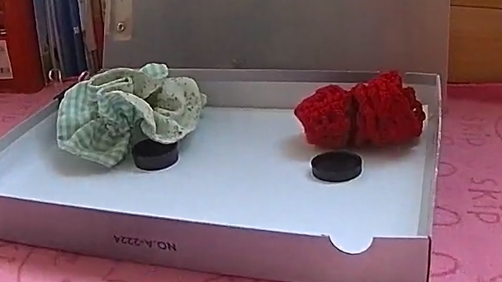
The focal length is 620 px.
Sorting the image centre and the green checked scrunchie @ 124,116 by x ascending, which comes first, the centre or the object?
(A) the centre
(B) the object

(B) the object

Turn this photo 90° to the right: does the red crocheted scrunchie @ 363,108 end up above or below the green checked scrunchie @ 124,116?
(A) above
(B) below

(B) below

